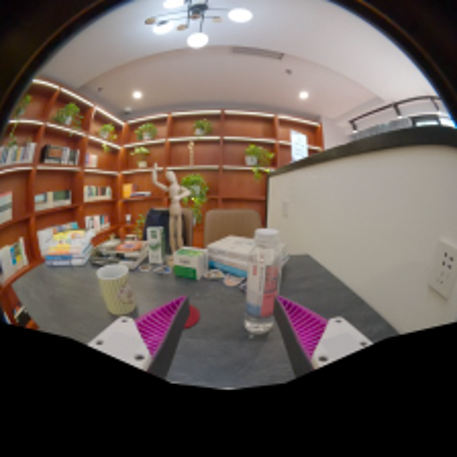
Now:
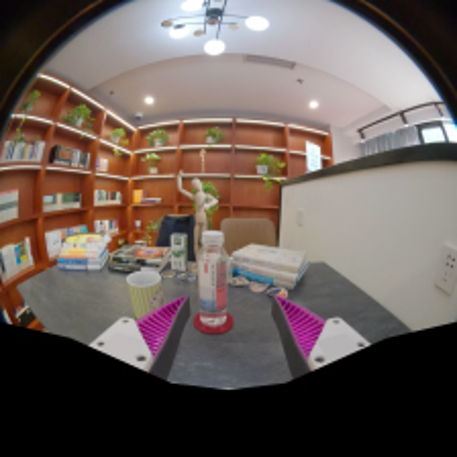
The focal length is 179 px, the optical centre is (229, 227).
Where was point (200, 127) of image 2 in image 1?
[189, 119]
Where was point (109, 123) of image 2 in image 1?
[98, 119]
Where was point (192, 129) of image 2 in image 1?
[181, 122]
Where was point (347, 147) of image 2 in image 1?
[339, 138]
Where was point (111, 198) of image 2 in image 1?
[100, 194]
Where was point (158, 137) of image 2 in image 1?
[146, 131]
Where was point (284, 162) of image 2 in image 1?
[274, 152]
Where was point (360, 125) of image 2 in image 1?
[351, 116]
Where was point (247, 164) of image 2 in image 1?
[236, 155]
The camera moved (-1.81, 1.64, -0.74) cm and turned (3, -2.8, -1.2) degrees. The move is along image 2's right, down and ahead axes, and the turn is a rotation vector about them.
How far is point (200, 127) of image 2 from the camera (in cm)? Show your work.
Same point in image 1: (189, 119)
Lens distortion: too large to triangulate
Estimated depth ≈ 229.4 cm
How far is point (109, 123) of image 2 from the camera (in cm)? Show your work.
Same point in image 1: (98, 119)
Lens distortion: too large to triangulate
Estimated depth ≈ 167.9 cm
